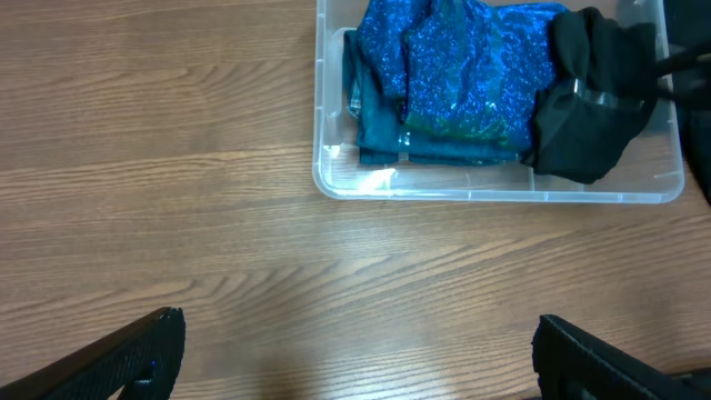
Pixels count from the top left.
Quick one: how much further out is the spot at pixel 312,267 than the spot at pixel 508,77?
a. 7 cm
b. 13 cm
Answer: a. 7 cm
Quick one: how much further out is the spot at pixel 270,26 than the spot at pixel 383,97?
a. 19 cm
b. 9 cm
c. 38 cm
Answer: b. 9 cm
Quick one: how much further out is the spot at pixel 226,79 than the spot at pixel 580,166?
a. 4 cm
b. 8 cm
c. 2 cm
d. 1 cm
Answer: b. 8 cm
